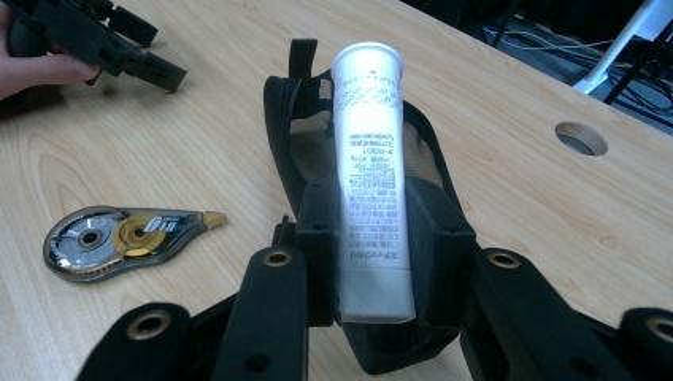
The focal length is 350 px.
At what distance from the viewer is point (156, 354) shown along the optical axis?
0.052 m

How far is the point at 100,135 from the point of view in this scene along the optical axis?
281 millimetres

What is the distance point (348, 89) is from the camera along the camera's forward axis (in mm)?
125

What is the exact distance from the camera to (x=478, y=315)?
0.241ft

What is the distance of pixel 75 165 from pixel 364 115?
25.1 centimetres

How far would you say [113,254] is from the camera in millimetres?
203

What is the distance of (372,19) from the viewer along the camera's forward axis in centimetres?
45.9

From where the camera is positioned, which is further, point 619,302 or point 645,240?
point 645,240

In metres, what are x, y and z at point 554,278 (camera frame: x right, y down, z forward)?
(0.151, 0.060, 0.236)

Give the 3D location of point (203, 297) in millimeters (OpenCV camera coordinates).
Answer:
(-78, 64, 205)

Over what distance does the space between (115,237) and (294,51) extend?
0.170m

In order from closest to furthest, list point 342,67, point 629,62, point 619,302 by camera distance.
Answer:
point 342,67
point 619,302
point 629,62

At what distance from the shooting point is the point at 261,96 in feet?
1.091

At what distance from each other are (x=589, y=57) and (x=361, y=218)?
2.122m

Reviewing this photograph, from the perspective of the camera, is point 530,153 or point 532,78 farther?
point 532,78

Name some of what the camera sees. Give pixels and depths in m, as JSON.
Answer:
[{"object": "white tube", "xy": [369, 150], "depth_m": 0.110}, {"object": "open black pouch", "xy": [307, 119], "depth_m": 0.289}]

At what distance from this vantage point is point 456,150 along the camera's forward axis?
0.310 meters

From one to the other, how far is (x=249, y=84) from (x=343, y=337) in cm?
25.6
